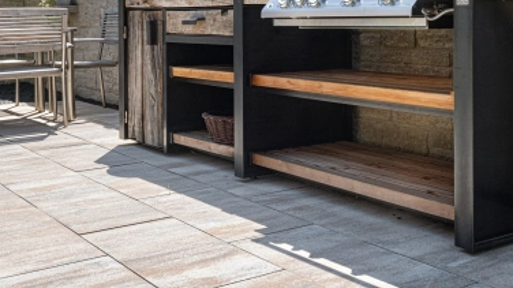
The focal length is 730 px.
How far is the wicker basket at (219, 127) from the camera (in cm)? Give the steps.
Edge pixels: (218, 114), (218, 144)
True span ≈ 18.3 cm
Span in pixels = 144 - 114 = 30 px
Depth = focal length × true span / span in pixels = 730 × 18.3 / 30 = 445.3 cm
